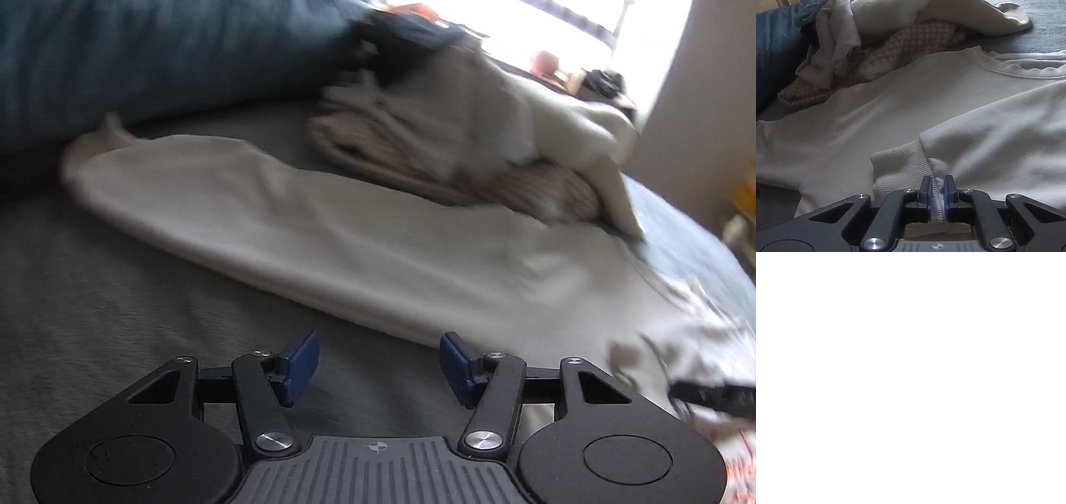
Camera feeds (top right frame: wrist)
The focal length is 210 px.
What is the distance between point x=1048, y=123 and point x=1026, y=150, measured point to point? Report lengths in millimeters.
about 38 mm
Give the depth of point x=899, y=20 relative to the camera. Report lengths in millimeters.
about 327 mm
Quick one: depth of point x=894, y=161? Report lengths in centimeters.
about 18.7 cm
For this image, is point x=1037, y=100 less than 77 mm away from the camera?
no
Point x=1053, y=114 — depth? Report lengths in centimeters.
about 17.4 cm
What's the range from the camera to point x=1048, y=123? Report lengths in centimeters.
about 16.8 cm
